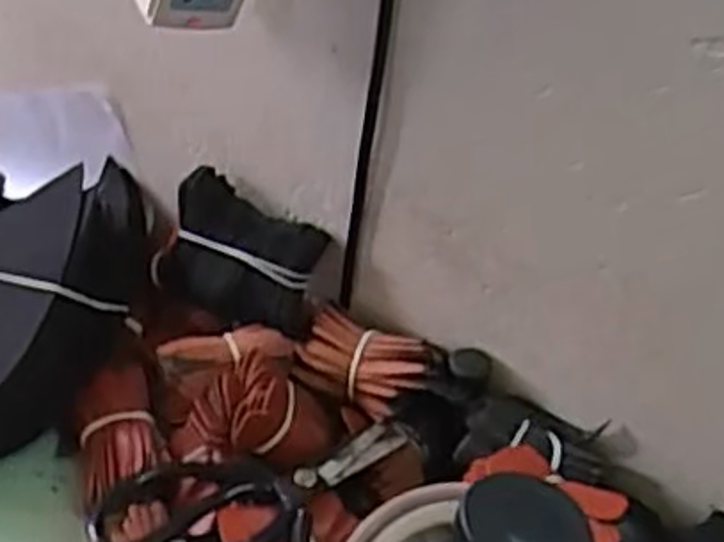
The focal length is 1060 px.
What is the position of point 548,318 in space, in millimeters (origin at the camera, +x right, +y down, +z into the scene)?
(99, 26, 578)

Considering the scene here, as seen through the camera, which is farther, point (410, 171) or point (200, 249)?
point (200, 249)

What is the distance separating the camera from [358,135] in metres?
0.589

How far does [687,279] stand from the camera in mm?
520

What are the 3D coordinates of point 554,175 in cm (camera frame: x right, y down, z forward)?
(9.3, -4.7, 52.7)

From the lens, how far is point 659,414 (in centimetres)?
57.0

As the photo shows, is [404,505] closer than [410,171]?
Yes

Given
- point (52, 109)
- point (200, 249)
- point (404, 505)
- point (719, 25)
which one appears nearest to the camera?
point (404, 505)

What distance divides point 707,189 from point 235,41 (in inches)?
10.17

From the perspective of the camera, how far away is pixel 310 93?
0.585m

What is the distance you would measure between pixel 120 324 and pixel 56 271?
0.231 ft

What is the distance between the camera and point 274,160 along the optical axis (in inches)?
24.66

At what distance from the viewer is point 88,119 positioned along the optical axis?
2.264 feet

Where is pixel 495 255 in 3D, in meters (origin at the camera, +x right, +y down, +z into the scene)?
(0.071, -0.008, 0.574)

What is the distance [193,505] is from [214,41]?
255 mm

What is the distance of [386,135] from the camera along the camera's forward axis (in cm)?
57.1

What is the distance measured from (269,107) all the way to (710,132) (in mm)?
244

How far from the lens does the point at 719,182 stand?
0.483m

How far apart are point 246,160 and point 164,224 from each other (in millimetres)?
92

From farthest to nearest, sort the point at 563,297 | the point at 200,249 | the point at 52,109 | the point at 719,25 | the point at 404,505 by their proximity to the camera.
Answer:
the point at 52,109, the point at 200,249, the point at 563,297, the point at 719,25, the point at 404,505

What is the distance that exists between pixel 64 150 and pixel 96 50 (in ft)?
0.343

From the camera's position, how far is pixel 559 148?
1.698 ft

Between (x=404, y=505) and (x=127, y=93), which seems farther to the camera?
(x=127, y=93)
